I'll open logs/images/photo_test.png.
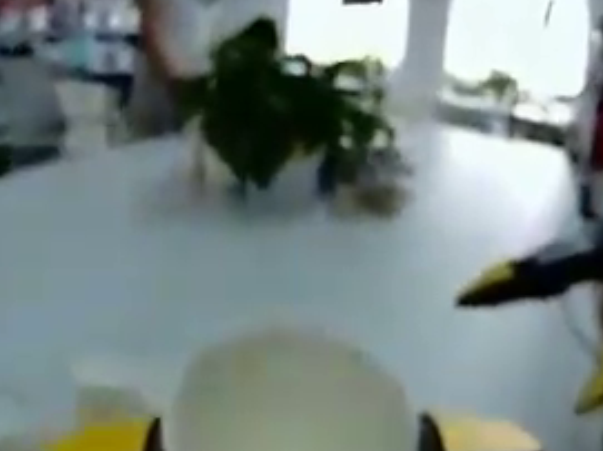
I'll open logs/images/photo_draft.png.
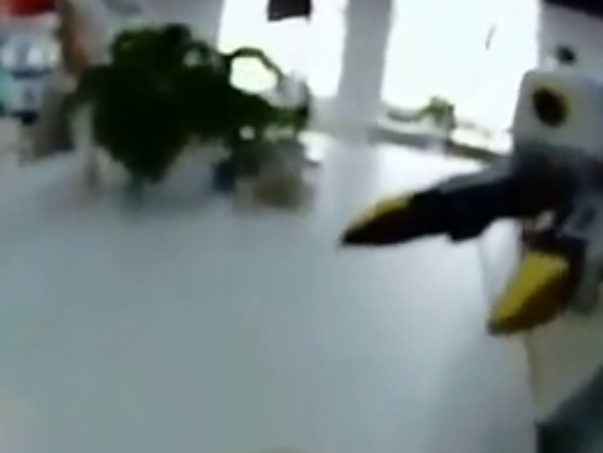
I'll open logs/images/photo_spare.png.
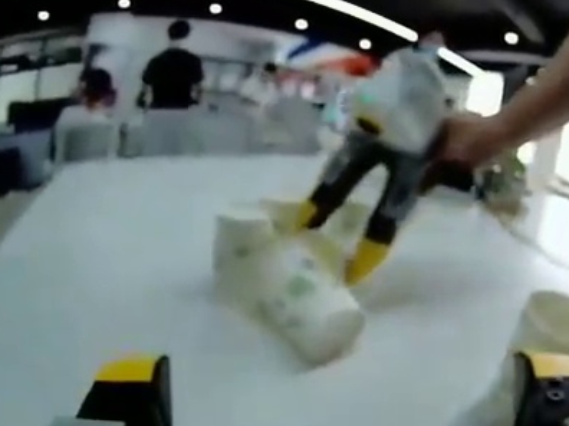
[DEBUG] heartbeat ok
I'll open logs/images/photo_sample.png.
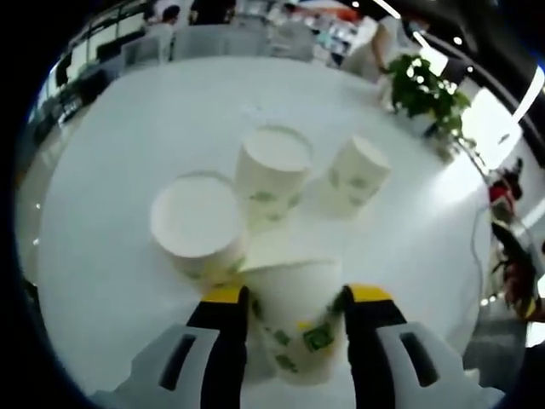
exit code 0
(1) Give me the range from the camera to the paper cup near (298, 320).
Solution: 8.9 cm.
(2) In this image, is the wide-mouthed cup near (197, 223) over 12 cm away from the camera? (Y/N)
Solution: N.
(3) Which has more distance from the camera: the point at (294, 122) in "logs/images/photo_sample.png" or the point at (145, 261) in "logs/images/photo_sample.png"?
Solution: The point at (294, 122) in "logs/images/photo_sample.png".
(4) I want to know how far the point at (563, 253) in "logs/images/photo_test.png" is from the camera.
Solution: 31.6 cm.
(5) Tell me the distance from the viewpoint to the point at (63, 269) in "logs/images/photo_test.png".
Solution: 58.4 cm.
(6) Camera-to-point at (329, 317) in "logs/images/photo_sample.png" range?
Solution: 9.3 cm.
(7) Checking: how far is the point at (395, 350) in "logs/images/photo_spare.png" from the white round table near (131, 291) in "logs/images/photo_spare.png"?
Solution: 25.6 cm.
